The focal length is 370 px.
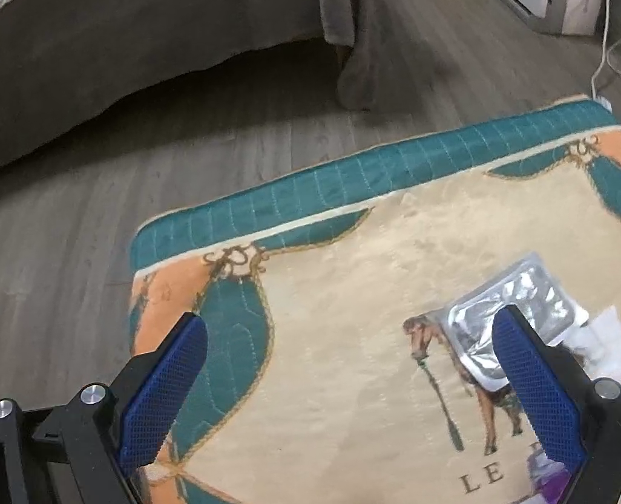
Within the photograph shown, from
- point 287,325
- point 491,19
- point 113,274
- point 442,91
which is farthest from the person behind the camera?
point 491,19

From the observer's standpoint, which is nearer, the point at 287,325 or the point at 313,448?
the point at 313,448

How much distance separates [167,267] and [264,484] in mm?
184

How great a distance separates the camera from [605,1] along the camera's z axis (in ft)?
2.09

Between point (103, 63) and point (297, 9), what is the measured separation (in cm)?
43.5

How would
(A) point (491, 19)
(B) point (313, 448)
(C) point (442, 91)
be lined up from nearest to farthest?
1. (B) point (313, 448)
2. (C) point (442, 91)
3. (A) point (491, 19)

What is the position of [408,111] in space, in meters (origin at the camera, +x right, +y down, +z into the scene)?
(0.190, -0.275, 0.676)

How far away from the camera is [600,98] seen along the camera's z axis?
0.51 m

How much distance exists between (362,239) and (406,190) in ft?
0.18

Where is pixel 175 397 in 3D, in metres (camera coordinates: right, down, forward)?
(-0.038, 0.041, 0.095)

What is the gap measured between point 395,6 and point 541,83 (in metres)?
0.54

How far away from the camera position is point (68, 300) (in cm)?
60.5

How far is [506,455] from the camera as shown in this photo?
0.18 metres

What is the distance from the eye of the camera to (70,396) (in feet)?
1.66

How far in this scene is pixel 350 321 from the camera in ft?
0.83

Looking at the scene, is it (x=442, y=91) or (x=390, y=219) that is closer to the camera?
(x=390, y=219)

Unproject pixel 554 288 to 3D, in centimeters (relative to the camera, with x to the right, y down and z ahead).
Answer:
(17.3, 3.1, 22.6)

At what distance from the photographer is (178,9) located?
0.56 metres

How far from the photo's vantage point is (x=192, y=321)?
11.1 centimetres

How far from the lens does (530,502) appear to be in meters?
0.15

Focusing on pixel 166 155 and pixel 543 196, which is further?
pixel 166 155

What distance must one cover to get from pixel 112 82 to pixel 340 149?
20.83 inches

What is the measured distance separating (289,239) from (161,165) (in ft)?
1.84
